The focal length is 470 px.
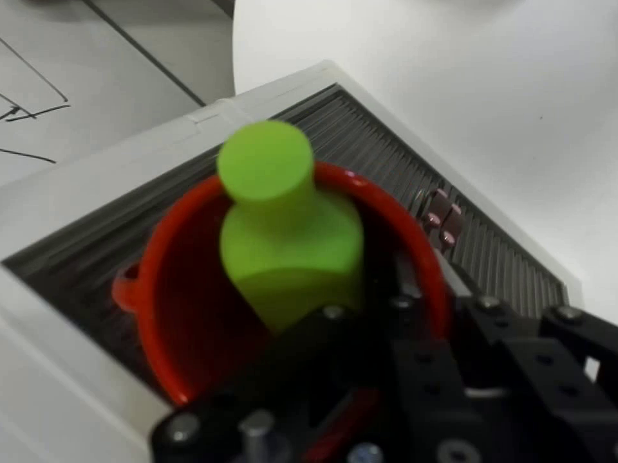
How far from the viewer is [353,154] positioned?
0.492 meters

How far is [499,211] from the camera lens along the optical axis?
620 mm

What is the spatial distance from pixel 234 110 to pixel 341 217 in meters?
0.297

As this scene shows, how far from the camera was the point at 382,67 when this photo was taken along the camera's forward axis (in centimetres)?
61.1

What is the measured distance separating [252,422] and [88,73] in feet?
2.885

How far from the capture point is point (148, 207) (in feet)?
0.928

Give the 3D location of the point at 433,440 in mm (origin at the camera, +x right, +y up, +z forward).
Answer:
(20, -33, 74)

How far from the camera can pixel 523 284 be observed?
0.538 metres

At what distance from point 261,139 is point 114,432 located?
0.154 meters

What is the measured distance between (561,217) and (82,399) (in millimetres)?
587

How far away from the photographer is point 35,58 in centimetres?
78.2

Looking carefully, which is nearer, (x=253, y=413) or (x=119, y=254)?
(x=253, y=413)

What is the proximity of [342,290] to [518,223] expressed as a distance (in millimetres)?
559

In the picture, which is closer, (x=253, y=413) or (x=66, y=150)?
(x=253, y=413)

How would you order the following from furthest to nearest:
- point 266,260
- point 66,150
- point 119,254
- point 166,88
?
point 166,88 → point 66,150 → point 119,254 → point 266,260

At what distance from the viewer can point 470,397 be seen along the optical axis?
8.8cm

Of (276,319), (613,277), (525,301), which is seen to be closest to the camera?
(276,319)

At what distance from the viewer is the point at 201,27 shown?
111.5 centimetres

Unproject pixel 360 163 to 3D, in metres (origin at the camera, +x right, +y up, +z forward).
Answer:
(0.054, 0.070, 0.487)

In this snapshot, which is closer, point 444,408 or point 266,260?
point 444,408

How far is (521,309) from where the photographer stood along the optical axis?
494mm

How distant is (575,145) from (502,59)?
13.7 cm

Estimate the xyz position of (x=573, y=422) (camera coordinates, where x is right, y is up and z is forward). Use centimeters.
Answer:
(4.4, -3.2, 7.7)
